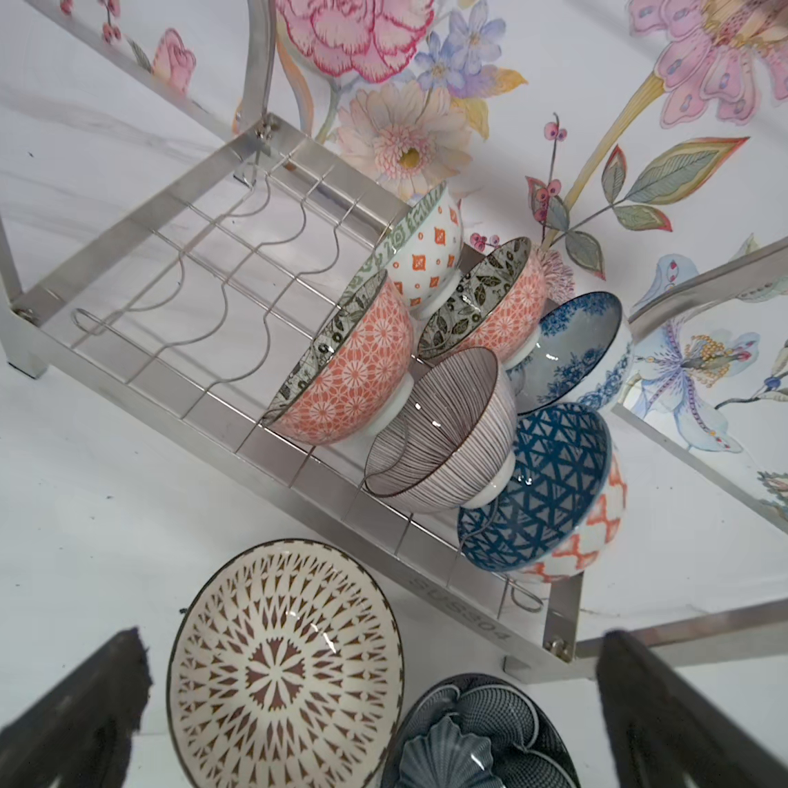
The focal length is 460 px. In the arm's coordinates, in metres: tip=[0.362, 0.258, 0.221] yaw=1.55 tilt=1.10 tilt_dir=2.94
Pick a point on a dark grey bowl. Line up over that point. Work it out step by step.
Dark grey bowl: at (484, 759)
Going straight down, the gripper lands at: (241, 703)
Error right in the image: about 0.140 m
Error up in the image: about -0.025 m
Image right, in the arm's axes = (cos(yaw), sin(yaw)) = (cos(1.55), sin(1.55)) = (0.021, 1.000)
Image up, in the arm's axes = (-sin(yaw), cos(yaw)) = (-1.000, 0.021)
Move = error right * image right + error up * image up = 0.140 * (0.021, 1.000) + (-0.025) * (-1.000, 0.021) = (0.028, 0.139) m
Target = tip + move = (0.362, 0.258) + (0.028, 0.139) = (0.390, 0.397) m
Length of the move = sqrt(0.028^2 + 0.139^2) = 0.142 m
Lined up to begin with (within 0.02 m)? 0.142 >= 0.02, so no
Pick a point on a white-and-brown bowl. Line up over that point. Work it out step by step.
White-and-brown bowl: at (287, 681)
Going straight down, the gripper lands at: (241, 703)
Error right in the image: about 0.024 m
Error up in the image: about 0.009 m
Image right, in the arm's axes = (cos(yaw), sin(yaw)) = (cos(1.55), sin(1.55)) = (0.021, 1.000)
Image up, in the arm's axes = (-sin(yaw), cos(yaw)) = (-1.000, 0.021)
Move = error right * image right + error up * image up = 0.024 * (0.021, 1.000) + 0.009 * (-1.000, 0.021) = (-0.008, 0.024) m
Target = tip + move = (0.362, 0.258) + (-0.008, 0.024) = (0.354, 0.282) m
Length of the move = sqrt((-0.008)^2 + 0.024^2) = 0.025 m
Lined up to begin with (within 0.02 m)? 0.025 >= 0.02, so no
